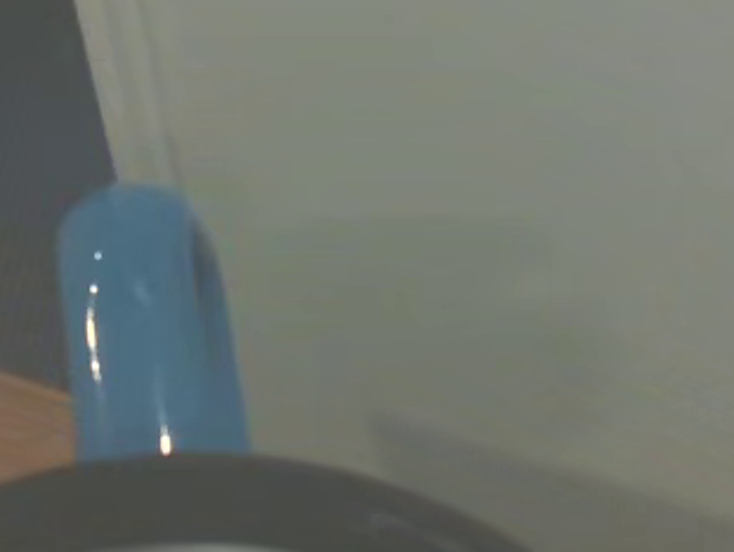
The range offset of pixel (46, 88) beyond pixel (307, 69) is 148.3 cm.
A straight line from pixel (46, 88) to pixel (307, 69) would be 156.8 cm long.
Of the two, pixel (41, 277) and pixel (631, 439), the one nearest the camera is pixel (631, 439).
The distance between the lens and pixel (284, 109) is 81.1 cm.
